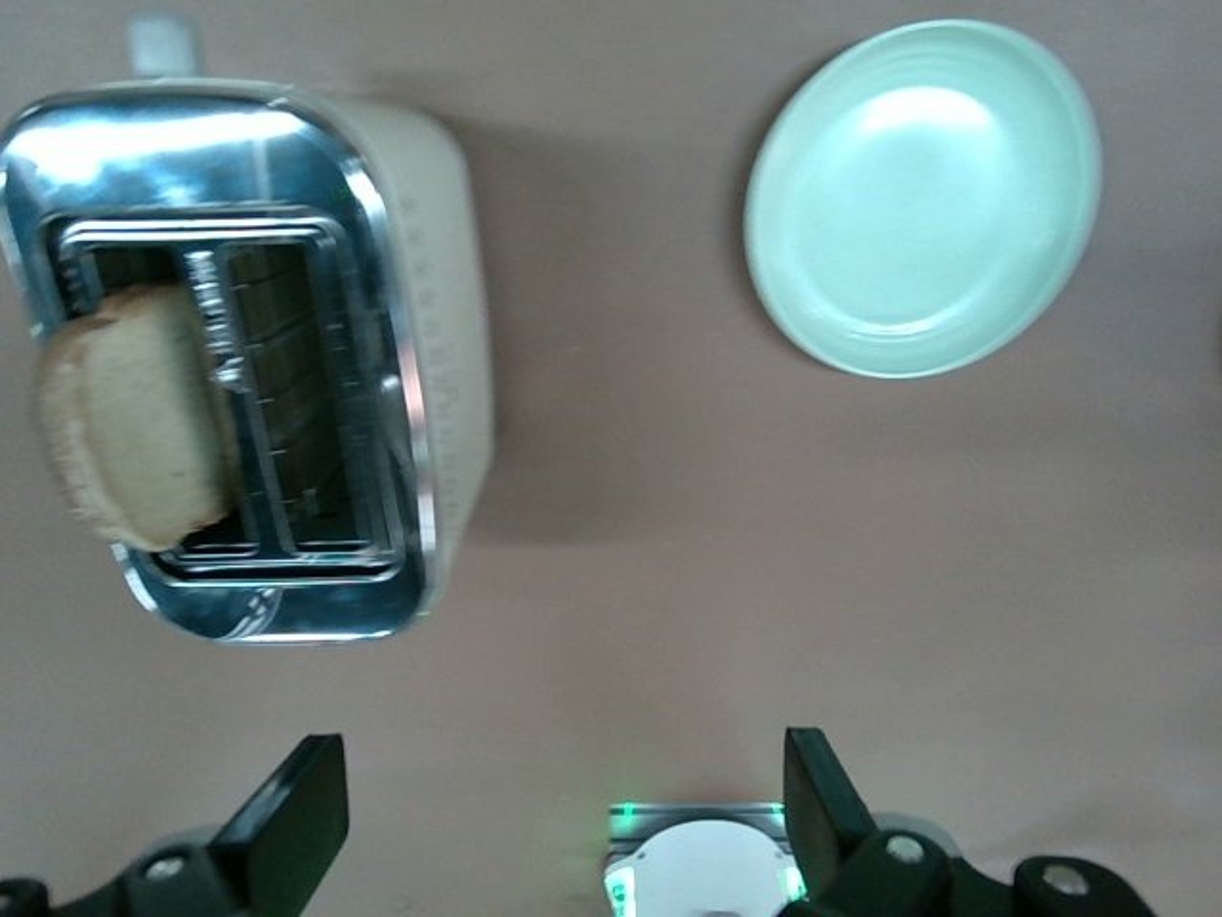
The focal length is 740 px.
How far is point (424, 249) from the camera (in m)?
0.321
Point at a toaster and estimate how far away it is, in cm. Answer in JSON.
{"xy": [312, 218], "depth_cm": 27.7}
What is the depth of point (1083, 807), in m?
0.660
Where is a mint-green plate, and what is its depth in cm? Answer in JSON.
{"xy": [923, 195], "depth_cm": 44.2}
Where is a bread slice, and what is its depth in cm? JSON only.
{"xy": [134, 419], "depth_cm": 28.7}
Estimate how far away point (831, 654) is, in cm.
58.9
